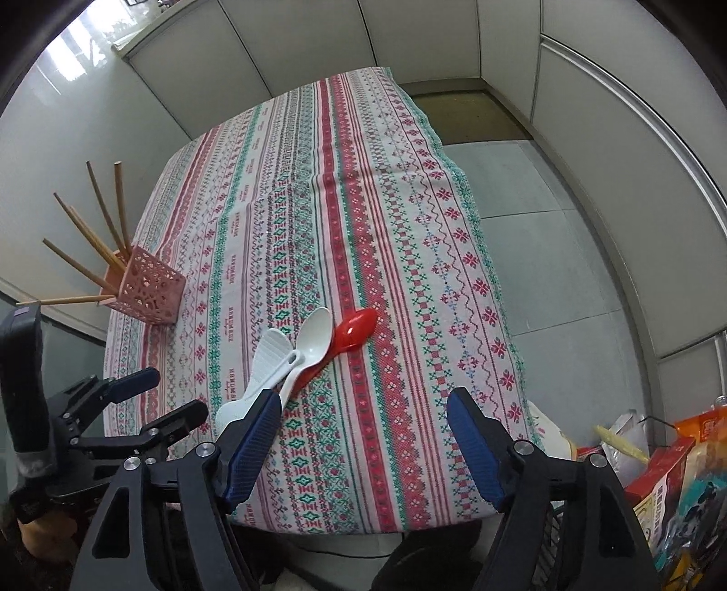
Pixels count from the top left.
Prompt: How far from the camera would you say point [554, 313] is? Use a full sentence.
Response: Point [554, 313] lies at roughly 51.3cm from the camera.

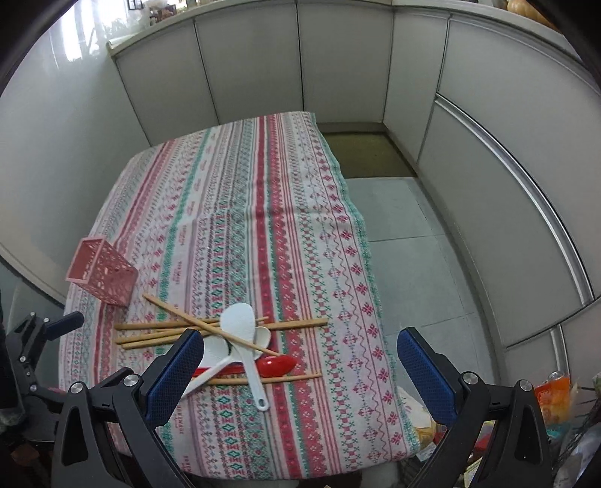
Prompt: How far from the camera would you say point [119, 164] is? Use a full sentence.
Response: Point [119, 164] lies at roughly 68.8cm from the camera.

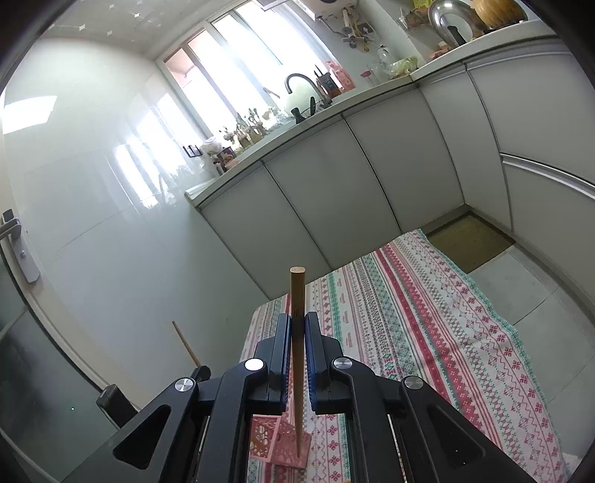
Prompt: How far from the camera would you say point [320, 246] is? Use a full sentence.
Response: Point [320, 246] lies at roughly 112.7cm from the camera.

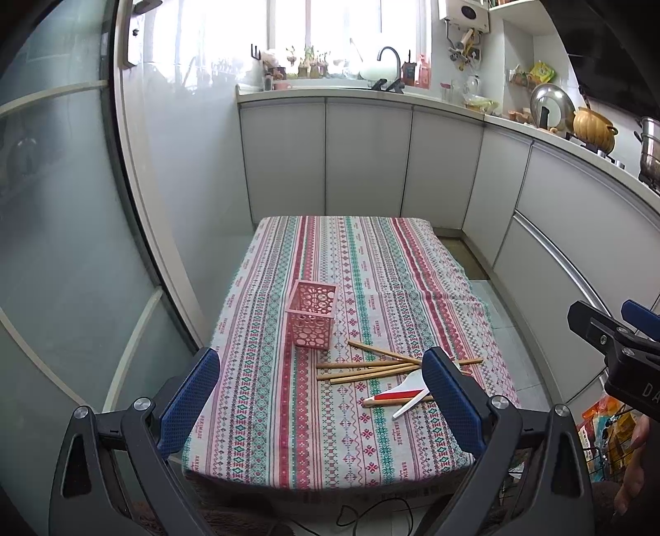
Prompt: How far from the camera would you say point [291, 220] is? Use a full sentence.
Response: Point [291, 220] lies at roughly 85.7cm from the camera.

